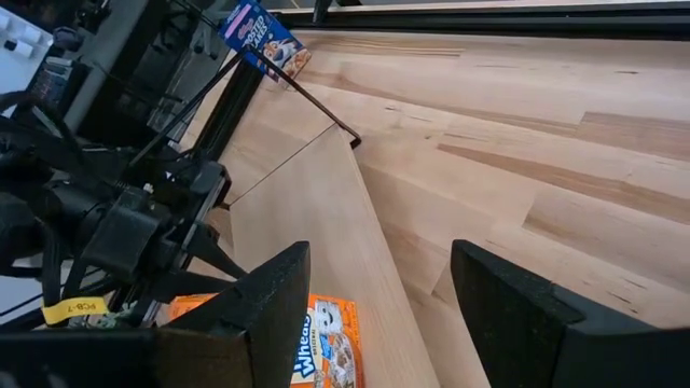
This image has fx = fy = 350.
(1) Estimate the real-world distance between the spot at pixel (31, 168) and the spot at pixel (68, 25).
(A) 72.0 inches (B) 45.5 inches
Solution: (B)
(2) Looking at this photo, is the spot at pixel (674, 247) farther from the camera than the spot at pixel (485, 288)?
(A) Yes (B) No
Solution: (A)
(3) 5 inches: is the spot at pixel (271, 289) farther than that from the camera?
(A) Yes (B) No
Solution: (B)
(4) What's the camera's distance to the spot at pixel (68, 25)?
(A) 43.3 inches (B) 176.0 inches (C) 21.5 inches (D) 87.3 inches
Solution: (A)
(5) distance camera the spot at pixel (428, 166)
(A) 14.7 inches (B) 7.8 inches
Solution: (A)
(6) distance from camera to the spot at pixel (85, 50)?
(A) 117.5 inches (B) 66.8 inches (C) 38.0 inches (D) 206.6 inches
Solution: (C)
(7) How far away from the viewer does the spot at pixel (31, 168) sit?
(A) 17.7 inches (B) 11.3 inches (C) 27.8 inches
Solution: (B)
